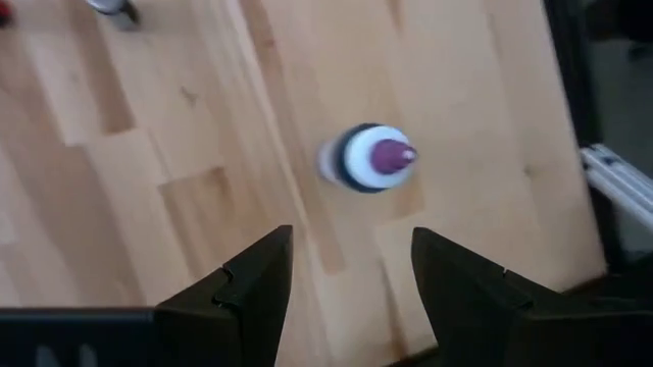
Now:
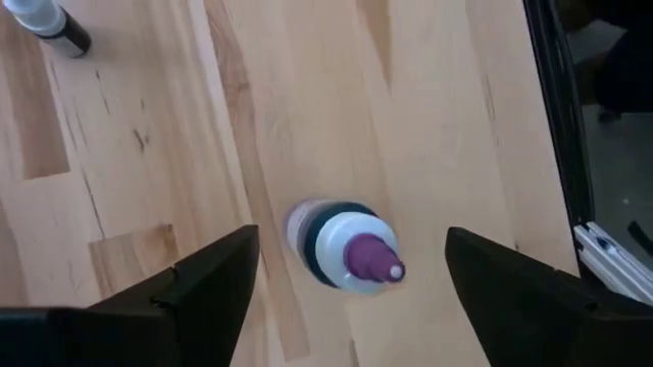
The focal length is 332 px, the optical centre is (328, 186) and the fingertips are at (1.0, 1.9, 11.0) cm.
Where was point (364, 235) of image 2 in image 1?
[382, 141]
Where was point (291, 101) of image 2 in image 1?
[312, 52]
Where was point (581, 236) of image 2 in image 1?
[588, 157]
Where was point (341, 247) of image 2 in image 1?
[365, 153]
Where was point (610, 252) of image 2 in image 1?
[617, 169]
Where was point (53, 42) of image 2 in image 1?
[113, 17]
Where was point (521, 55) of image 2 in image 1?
out of view
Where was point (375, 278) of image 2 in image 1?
[396, 167]
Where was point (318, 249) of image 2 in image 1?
[347, 161]
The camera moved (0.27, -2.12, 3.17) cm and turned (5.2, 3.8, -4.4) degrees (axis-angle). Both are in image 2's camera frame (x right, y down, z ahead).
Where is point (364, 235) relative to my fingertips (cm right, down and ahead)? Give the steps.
Match in image 1: (382, 141)
Lens distortion: small
With the camera's turn undone = (382, 141) rotated by (-5.2, -3.8, 4.4) degrees = (361, 175)
Shift in y = 175 - 235 = -60 px
Pixels from centre = 175 - 186 = -11 px
Depth = (focal length * move down - pixels from centre * move ahead) / shift = (332 * (-2.12) - (-11) * 3.17) / (-60) = (-703.84 - (-34.87)) / (-60) = -668.97 / (-60) = 11.1 cm
Right of the camera = (x - centre x) * depth / focal length = (364 - 328) * 11.1 / 332 = 1.2 cm
Down from the camera = (y - centre y) * depth / focal length = (235 - 186) * 11.1 / 332 = 1.6 cm
From the fingertips = (right, down, depth) - fingertips = (1.2, 1.6, 11.1) - (1.0, 1.9, 11.0) = (0.2, -0.3, 0.1) cm
Between the fingers? yes
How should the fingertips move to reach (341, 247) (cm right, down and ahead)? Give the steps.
Match in image 1: (365, 153)
Lens distortion: small
With the camera's turn undone = (365, 153) rotated by (-5.2, -3.8, 4.4) degrees = (344, 185)
Shift in y = 185 - 247 = -62 px
Pixels from centre = 185 - 186 = -1 px
Depth = (focal length * move down - pixels from centre * move ahead) / shift = (332 * (-2.12) - (-1) * 3.17) / (-62) = (-703.84 - (-3.17)) / (-62) = -700.67 / (-62) = 11.3 cm
Right of the camera = (x - centre x) * depth / focal length = (341 - 328) * 11.3 / 332 = 0.4 cm
Down from the camera = (y - centre y) * depth / focal length = (247 - 186) * 11.3 / 332 = 2.1 cm
From the fingertips = (right, down, depth) - fingertips = (0.4, 2.1, 11.3) - (1.0, 1.9, 11.0) = (-0.6, 0.2, 0.3) cm
Between the fingers? yes
